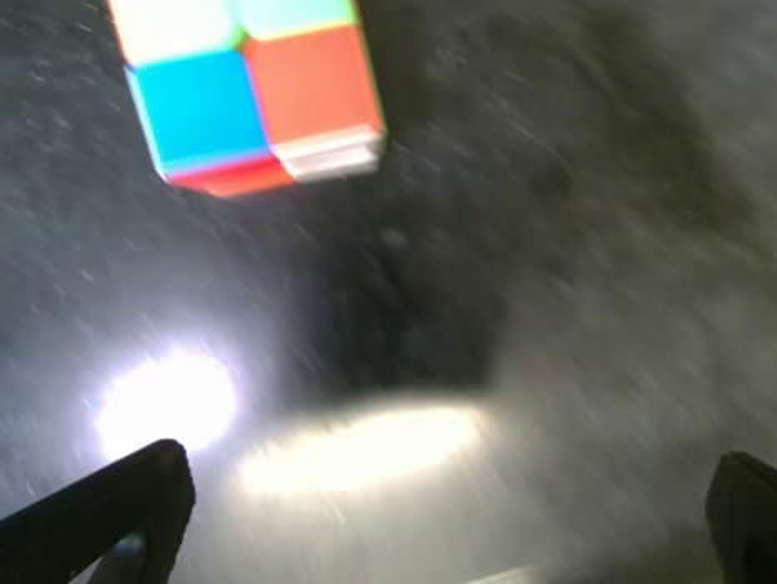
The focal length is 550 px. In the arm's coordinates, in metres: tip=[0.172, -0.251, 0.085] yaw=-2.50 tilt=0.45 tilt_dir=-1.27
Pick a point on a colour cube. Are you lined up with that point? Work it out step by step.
Colour cube: at (250, 84)
Where the gripper would land: (415, 365)
Gap right in the picture ≈ -0.041 m
Gap up in the picture ≈ 0.073 m
Picture right, in the arm's axes = (cos(yaw), sin(yaw)) = (cos(-2.50), sin(-2.50)) = (-0.801, -0.598)
Picture up, in the arm's axes = (-sin(yaw), cos(yaw)) = (0.598, -0.801)
Move = gap right × picture right + gap up × picture up = -0.041 × (-0.801, -0.598) + 0.073 × (0.598, -0.801) = (0.076, -0.034) m
New position = tip + move = (0.172, -0.251) + (0.076, -0.034) = (0.248, -0.285) m
Distance to move = √(0.076² + (-0.034)²) = 0.083 m
Lined up (within 0.02 m)? 0.083 ≥ 0.02, so no
